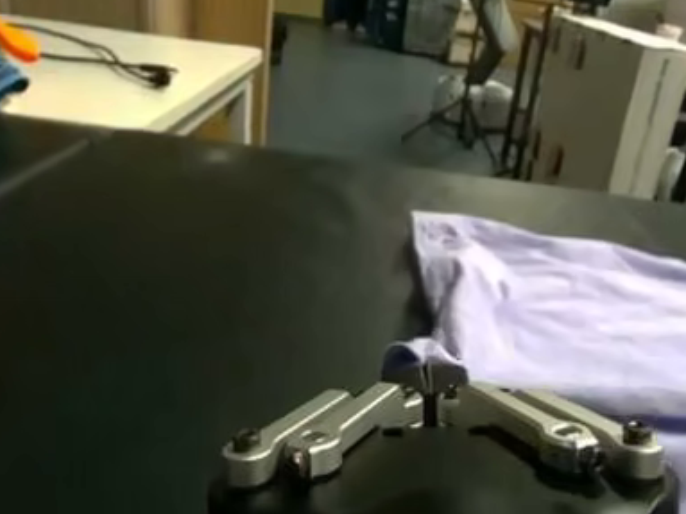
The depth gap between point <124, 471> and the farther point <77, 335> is 75 mm.
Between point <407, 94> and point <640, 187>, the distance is 3322 mm.
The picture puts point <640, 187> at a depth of 1251 mm.
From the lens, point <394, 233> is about 455 mm away.
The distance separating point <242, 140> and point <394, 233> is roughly 778 mm.
